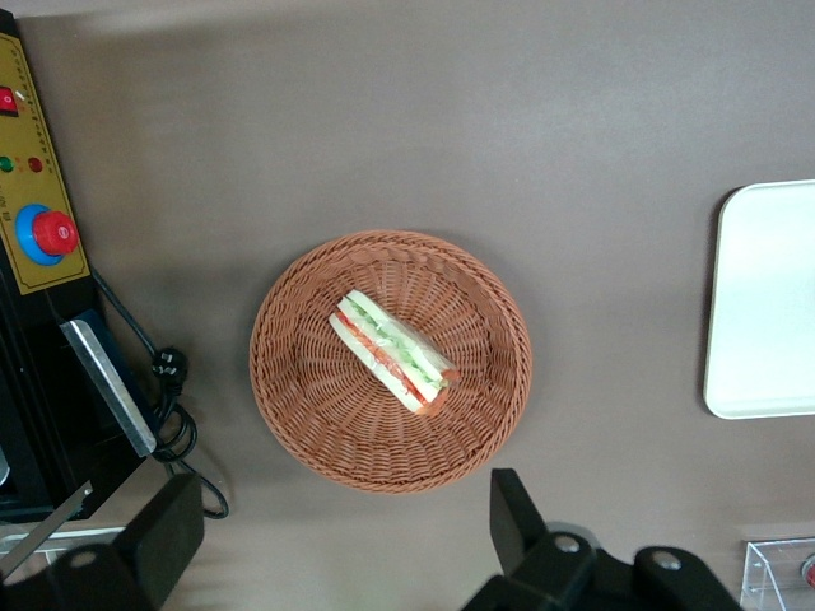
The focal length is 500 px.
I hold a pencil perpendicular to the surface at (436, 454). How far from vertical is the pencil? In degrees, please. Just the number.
51
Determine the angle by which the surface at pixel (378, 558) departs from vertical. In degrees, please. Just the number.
90
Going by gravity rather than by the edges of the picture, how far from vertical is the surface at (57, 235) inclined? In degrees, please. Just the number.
1
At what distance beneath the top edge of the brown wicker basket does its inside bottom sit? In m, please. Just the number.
0.044
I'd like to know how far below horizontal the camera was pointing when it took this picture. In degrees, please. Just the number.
76
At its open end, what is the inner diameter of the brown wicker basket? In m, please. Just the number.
0.275
